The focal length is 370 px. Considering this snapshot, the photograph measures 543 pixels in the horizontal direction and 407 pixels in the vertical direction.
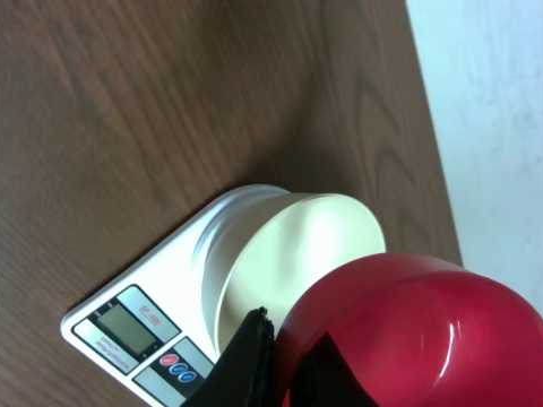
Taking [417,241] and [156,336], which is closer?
[156,336]

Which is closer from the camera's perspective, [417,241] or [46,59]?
[46,59]

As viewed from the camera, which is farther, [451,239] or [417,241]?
[451,239]

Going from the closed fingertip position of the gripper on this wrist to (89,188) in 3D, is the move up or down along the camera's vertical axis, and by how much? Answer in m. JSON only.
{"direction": "up", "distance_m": 0.045}

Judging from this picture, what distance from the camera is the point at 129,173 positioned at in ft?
0.929

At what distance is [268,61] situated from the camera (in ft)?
1.076

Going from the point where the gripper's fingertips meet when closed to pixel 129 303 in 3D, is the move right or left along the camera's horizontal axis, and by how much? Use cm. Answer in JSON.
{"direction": "left", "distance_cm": 11.3}

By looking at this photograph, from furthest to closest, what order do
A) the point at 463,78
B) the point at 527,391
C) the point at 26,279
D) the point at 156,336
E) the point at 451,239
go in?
the point at 451,239 > the point at 463,78 > the point at 156,336 > the point at 26,279 > the point at 527,391

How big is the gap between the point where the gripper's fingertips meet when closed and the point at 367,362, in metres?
0.028

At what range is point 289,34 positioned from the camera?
13.09 inches

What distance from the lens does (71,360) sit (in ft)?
0.957

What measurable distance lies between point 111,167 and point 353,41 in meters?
0.267

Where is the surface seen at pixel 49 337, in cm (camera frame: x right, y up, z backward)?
(-16.5, -10.0, -27.8)

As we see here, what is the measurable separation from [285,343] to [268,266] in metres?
0.255

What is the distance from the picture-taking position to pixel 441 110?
46.5cm

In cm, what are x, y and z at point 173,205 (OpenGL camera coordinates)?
(-8.1, -0.1, -30.9)

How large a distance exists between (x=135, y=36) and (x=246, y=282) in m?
0.210

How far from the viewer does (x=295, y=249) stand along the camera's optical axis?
343mm

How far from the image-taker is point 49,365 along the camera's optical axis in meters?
0.283

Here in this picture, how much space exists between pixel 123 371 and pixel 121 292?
74 millimetres

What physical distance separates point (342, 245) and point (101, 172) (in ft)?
0.684

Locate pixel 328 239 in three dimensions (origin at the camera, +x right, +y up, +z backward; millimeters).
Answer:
(54, -33, -342)

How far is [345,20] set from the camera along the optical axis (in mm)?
364

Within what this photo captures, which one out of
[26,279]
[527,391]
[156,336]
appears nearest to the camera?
[527,391]

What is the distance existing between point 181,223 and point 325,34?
22.6cm

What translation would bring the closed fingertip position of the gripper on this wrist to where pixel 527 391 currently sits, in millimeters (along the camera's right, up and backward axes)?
(73, -22, -10)

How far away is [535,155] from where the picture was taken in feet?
1.337
